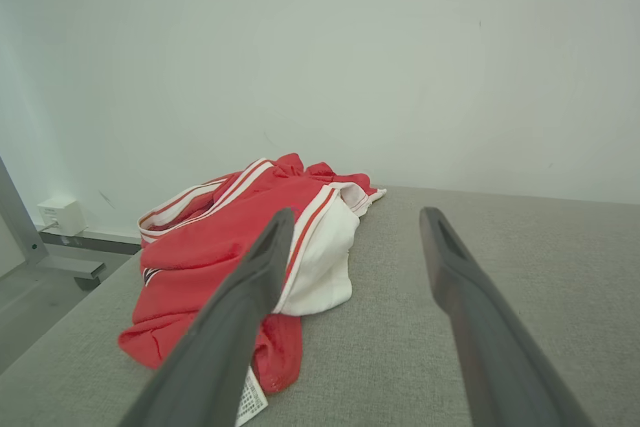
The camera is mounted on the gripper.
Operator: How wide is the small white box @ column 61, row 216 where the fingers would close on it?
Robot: 9.7 centimeters
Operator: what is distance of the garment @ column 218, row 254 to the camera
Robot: 23.2 centimeters
